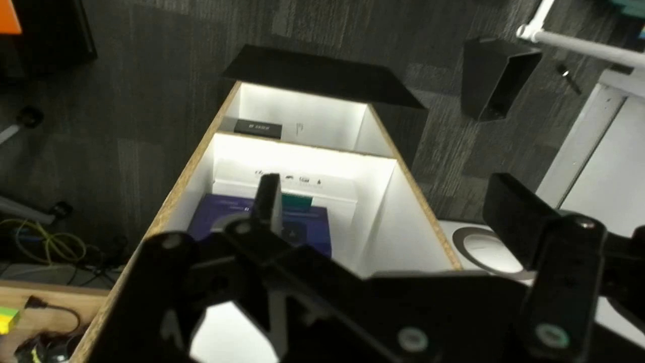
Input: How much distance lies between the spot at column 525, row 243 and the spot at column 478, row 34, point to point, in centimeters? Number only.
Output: 140.0
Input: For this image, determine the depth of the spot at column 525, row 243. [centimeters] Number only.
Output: 13.2
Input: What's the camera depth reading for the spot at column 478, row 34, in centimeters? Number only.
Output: 132.4
